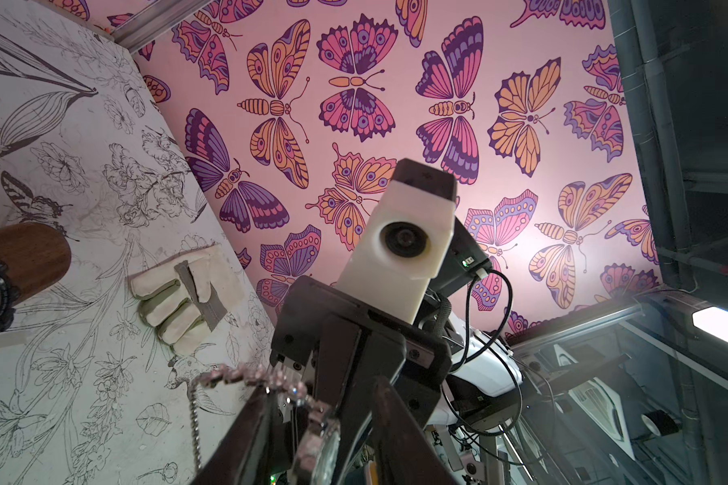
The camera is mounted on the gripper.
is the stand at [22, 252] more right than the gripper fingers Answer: nope
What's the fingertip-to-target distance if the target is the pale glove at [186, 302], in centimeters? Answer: 41.3cm
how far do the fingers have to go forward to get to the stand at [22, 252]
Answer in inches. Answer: 4.3in
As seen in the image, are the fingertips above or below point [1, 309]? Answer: below
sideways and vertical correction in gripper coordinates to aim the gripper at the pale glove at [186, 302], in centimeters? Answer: left 22.5cm / down 19.7cm
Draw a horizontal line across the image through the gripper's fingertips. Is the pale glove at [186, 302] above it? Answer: yep
